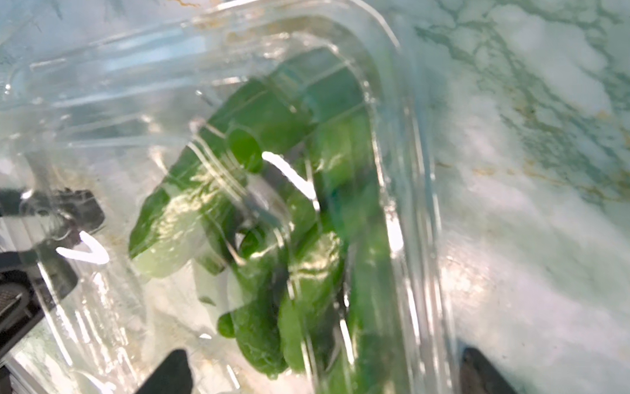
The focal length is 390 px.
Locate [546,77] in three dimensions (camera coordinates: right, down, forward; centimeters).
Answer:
(6.0, -2.9, 10.0)

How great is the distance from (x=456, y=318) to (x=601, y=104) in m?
0.078

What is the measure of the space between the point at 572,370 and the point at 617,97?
0.080m

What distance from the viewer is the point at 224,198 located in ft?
0.362

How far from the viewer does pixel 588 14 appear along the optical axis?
91 mm

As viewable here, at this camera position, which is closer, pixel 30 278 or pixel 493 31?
pixel 493 31

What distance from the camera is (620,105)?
9.6 cm

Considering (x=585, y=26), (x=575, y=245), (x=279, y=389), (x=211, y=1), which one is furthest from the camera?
(x=279, y=389)

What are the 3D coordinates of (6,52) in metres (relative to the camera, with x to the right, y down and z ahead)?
(-0.170, -0.074, 0.206)

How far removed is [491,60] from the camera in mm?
104

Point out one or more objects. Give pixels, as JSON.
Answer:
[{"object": "open clear container", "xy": [362, 14]}]

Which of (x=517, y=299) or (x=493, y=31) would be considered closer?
(x=493, y=31)

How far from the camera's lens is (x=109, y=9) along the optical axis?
0.160 meters

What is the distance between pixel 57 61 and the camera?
188 mm

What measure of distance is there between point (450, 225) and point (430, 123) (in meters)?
0.032

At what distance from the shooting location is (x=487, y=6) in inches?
3.91

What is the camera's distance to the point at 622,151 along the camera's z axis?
10.0 centimetres

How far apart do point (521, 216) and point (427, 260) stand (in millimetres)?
33
